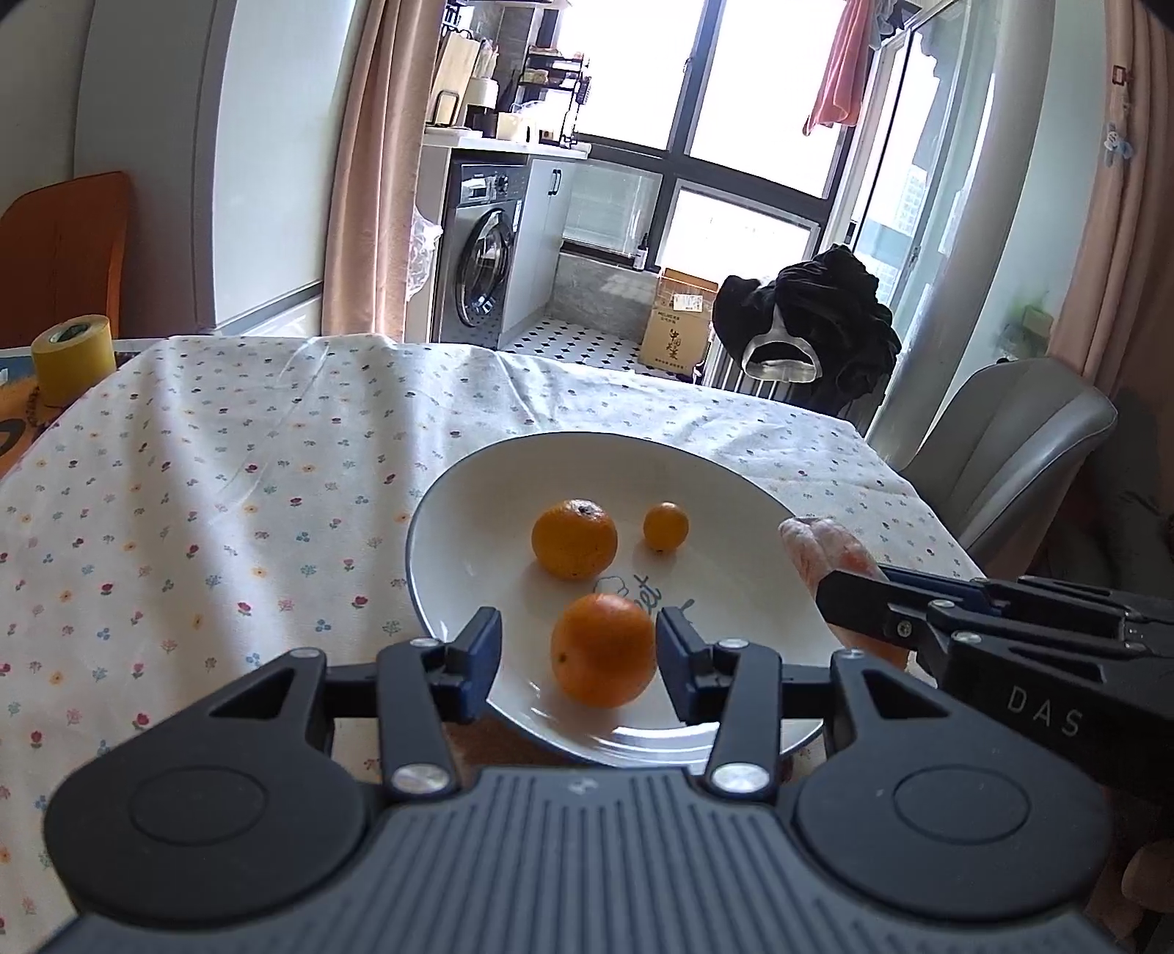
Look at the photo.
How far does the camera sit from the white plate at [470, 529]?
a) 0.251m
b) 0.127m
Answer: a
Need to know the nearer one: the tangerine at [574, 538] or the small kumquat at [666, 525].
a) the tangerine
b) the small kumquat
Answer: a
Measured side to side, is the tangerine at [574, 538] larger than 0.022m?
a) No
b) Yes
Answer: b
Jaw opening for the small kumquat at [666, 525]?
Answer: 0.024m.
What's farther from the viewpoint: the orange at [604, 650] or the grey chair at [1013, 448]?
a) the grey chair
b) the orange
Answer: a
